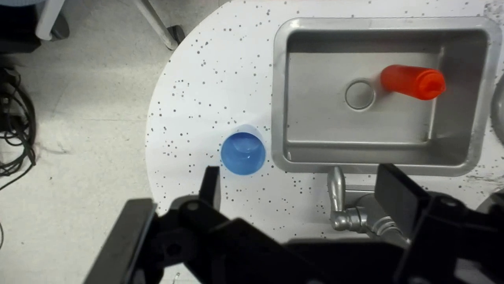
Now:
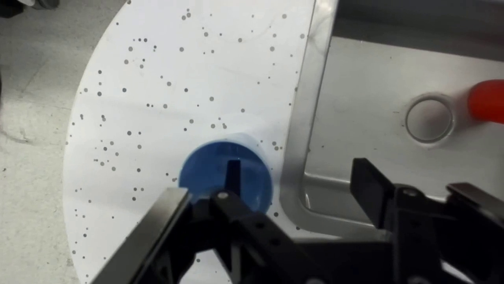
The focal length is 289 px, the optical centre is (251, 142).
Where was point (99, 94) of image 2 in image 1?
[160, 115]
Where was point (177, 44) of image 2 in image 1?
[201, 80]
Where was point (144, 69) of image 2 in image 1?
[184, 97]
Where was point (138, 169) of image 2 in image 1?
[190, 154]
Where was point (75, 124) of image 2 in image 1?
[149, 134]
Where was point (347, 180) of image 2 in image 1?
[314, 141]
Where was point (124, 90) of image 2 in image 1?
[174, 110]
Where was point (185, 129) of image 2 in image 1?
[213, 127]
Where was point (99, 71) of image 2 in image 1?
[158, 102]
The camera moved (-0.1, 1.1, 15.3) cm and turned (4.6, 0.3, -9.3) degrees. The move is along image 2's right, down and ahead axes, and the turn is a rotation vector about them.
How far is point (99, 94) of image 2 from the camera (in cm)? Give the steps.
Same point in image 1: (160, 115)
Lens distortion: small
Corrected for the turn = (160, 115) rotated by (-4.6, -0.3, 9.3) degrees = (163, 124)
Disparity in x = 163 - 99 = 64 px
Pixels from centre = 163 - 251 = -88 px
Depth = (focal length * move right - pixels from centre * move ahead) / disparity = (289 * (-0.1) - (-88) * 15.3) / 64 = (-28.9 - (-1346.4)) / 64 = 1317.5 / 64 = 20.6 cm
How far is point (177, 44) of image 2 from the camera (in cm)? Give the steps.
Same point in image 1: (201, 80)
Lens distortion: small
Corrected for the turn = (201, 80) rotated by (-4.6, -0.3, 9.3) degrees = (209, 97)
Disparity in y = 97 - 44 = 53 px
Pixels from centre = 97 - 142 = -45 px
Depth = (focal length * move down - pixels from centre * move ahead) / disparity = (289 * 1.1 - (-45) * 15.3) / 53 = (317.9 - (-688.5)) / 53 = 1006.4 / 53 = 19.0 cm
